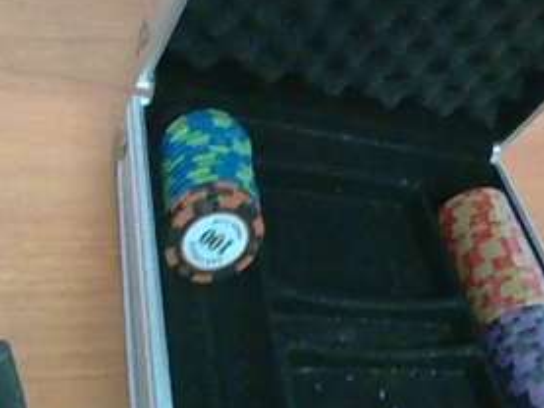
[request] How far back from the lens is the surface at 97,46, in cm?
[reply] around 40.7 centimetres
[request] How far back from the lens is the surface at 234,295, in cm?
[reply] around 32.2 centimetres
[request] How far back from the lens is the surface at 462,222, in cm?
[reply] around 37.1 centimetres
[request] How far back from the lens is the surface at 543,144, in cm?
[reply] around 52.5 centimetres
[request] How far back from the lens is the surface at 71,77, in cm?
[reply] around 38.4 centimetres
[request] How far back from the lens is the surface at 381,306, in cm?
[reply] around 33.9 centimetres
